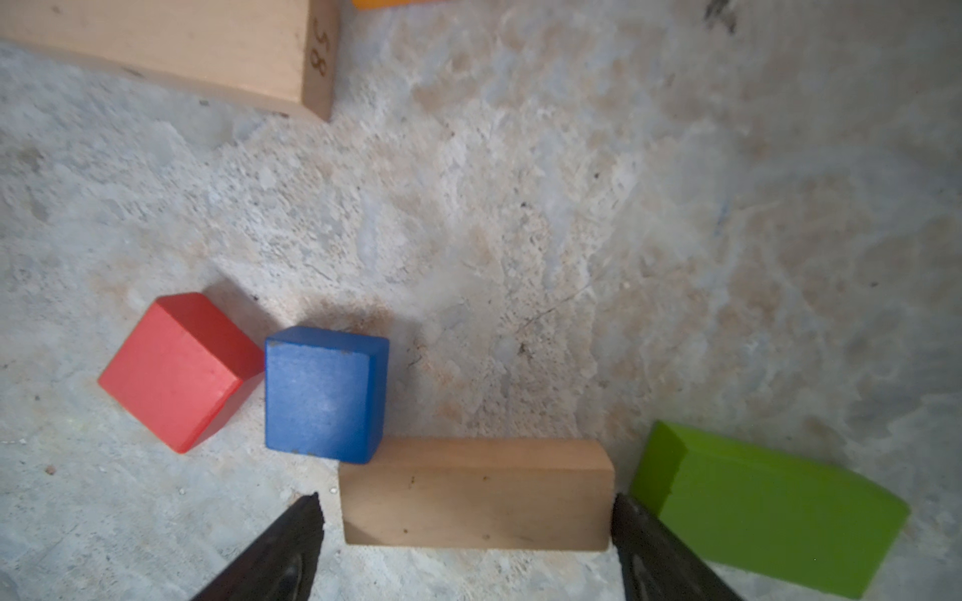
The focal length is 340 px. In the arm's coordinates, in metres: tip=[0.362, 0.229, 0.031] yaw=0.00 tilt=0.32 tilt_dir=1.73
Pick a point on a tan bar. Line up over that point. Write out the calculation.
Tan bar: pixel (476, 495)
Going straight down, the gripper lands at: (460, 515)
Error right in the picture ≈ 0.004 m
Error up in the picture ≈ 0.006 m
Picture right, in the arm's axes = (cos(yaw), sin(yaw)) = (cos(0.00), sin(0.00)) = (1.000, 0.000)
Picture up, in the arm's axes = (-sin(yaw), cos(yaw)) = (0.000, 1.000)
Move = error right · picture right + error up · picture up = 0.004 · (1.000, 0.000) + 0.006 · (0.000, 1.000) = (0.004, 0.006) m
New position = tip + move = (0.362, 0.229) + (0.004, 0.006) = (0.366, 0.235) m
Length of the move = √(0.004² + 0.006²) = 0.007 m
Already lined up (within 0.02 m)? 0.007 < 0.02, so yes
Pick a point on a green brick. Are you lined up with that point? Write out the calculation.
Green brick: pixel (770, 507)
Going straight down, the gripper lands at: (460, 515)
Error right in the picture ≈ 0.082 m
Error up in the picture ≈ 0.006 m
Picture right, in the arm's axes = (cos(yaw), sin(yaw)) = (cos(0.00), sin(0.00)) = (1.000, 0.000)
Picture up, in the arm's axes = (-sin(yaw), cos(yaw)) = (0.000, 1.000)
Move = error right · picture right + error up · picture up = 0.082 · (1.000, 0.000) + 0.006 · (0.000, 1.000) = (0.082, 0.006) m
New position = tip + move = (0.362, 0.229) + (0.082, 0.006) = (0.444, 0.235) m
Length of the move = √(0.082² + 0.006²) = 0.082 m
Lined up (within 0.02 m)? 0.082 ≥ 0.02, so no
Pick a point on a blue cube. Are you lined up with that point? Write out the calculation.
Blue cube: pixel (324, 392)
Going straight down, the gripper lands at: (460, 515)
Error right in the picture ≈ -0.035 m
Error up in the picture ≈ 0.034 m
Picture right, in the arm's axes = (cos(yaw), sin(yaw)) = (cos(0.00), sin(0.00)) = (1.000, 0.000)
Picture up, in the arm's axes = (-sin(yaw), cos(yaw)) = (0.000, 1.000)
Move = error right · picture right + error up · picture up = -0.035 · (1.000, 0.000) + 0.034 · (0.000, 1.000) = (-0.035, 0.034) m
New position = tip + move = (0.362, 0.229) + (-0.035, 0.034) = (0.327, 0.263) m
Length of the move = √((-0.035)² + 0.034²) = 0.049 m
Lined up (within 0.02 m)? 0.049 ≥ 0.02, so no
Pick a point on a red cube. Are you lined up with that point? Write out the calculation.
Red cube: pixel (177, 369)
Going straight down, the gripper lands at: (460, 515)
Error right in the picture ≈ -0.075 m
Error up in the picture ≈ 0.040 m
Picture right, in the arm's axes = (cos(yaw), sin(yaw)) = (cos(0.00), sin(0.00)) = (1.000, 0.000)
Picture up, in the arm's axes = (-sin(yaw), cos(yaw)) = (0.000, 1.000)
Move = error right · picture right + error up · picture up = -0.075 · (1.000, 0.000) + 0.040 · (0.000, 1.000) = (-0.075, 0.040) m
New position = tip + move = (0.362, 0.229) + (-0.075, 0.040) = (0.287, 0.269) m
Length of the move = √((-0.075)² + 0.040²) = 0.085 m
Lined up (within 0.02 m)? 0.085 ≥ 0.02, so no
